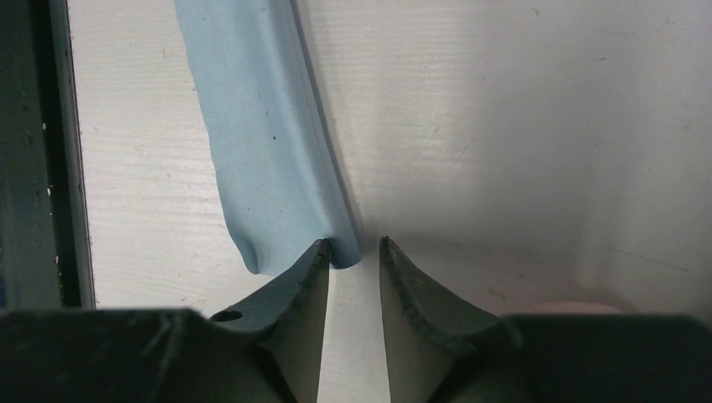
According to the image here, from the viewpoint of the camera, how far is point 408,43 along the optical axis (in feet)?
0.46

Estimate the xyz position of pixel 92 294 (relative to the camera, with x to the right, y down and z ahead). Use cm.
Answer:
(-16.2, 5.8, 22.4)

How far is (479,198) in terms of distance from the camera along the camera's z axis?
0.460 feet

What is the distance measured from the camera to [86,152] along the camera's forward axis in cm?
20.6

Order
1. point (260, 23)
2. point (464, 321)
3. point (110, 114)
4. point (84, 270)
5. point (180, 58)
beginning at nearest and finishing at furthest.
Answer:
1. point (464, 321)
2. point (260, 23)
3. point (180, 58)
4. point (110, 114)
5. point (84, 270)

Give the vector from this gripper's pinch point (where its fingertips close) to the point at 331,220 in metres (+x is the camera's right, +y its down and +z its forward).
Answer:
(-0.008, -0.010, 0.007)

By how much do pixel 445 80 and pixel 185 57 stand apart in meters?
0.12

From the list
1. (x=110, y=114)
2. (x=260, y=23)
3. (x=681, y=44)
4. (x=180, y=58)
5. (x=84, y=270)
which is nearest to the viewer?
(x=681, y=44)

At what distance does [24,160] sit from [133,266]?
10.7 cm

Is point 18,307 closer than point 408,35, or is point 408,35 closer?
point 408,35

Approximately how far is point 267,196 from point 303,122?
40mm

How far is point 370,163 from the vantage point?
0.499ft

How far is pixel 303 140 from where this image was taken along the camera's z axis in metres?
0.15

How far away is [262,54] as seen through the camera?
0.509 ft

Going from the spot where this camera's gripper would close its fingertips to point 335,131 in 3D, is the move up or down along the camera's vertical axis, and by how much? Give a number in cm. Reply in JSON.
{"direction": "up", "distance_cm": 4.8}

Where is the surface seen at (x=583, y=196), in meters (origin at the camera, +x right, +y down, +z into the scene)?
(0.083, -0.001, 0.128)

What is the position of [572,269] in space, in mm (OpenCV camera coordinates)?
(82, 26, 133)

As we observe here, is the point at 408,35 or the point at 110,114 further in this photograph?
the point at 110,114

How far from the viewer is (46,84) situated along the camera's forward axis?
0.707ft

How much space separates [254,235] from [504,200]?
11.4 cm

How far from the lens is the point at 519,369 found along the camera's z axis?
1.21 inches

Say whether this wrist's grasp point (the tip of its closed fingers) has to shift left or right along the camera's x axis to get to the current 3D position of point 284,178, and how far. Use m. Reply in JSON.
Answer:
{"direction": "left", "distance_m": 0.030}

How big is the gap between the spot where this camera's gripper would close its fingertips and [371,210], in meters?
0.02

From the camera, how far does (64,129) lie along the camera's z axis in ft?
0.72

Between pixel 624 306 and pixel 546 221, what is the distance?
4.1 centimetres

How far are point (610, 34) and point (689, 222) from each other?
68 mm
